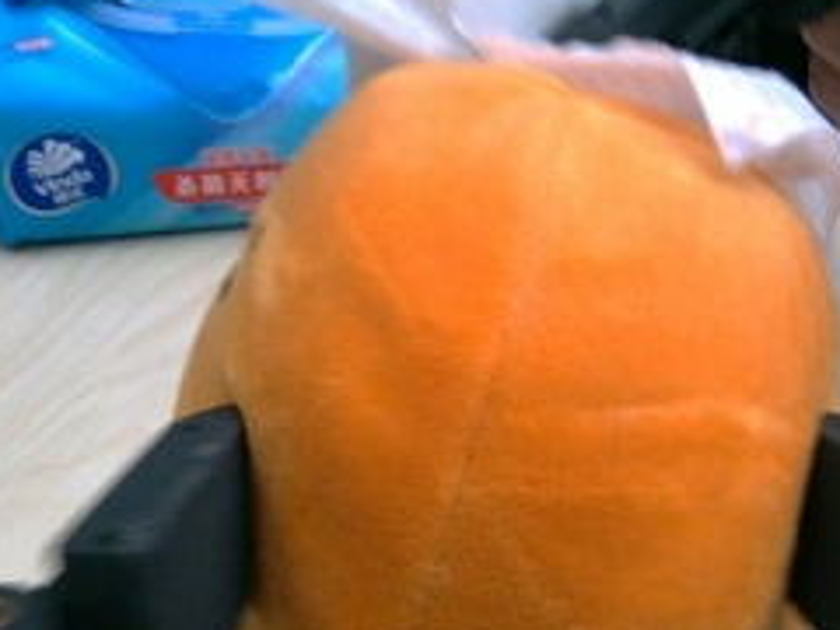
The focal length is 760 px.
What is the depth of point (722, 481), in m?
0.08
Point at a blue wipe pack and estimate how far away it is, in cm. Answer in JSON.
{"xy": [134, 110], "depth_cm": 26.2}
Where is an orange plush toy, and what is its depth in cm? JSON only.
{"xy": [516, 341], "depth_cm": 7.4}
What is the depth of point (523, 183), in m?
0.08
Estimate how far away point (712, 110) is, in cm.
8.6
